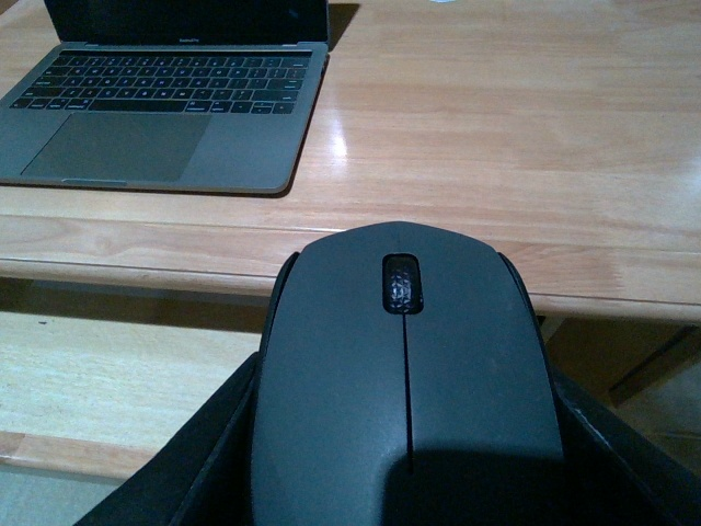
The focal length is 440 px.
**Which of the mouse at (405,373) and pixel (627,271) is the camera farther from?**
pixel (627,271)

**What is the depth value of pixel (684,238)? Use mm. Number only.**
274

**What depth does the camera see pixel (365,159) at? Use mm. Number only.**
340

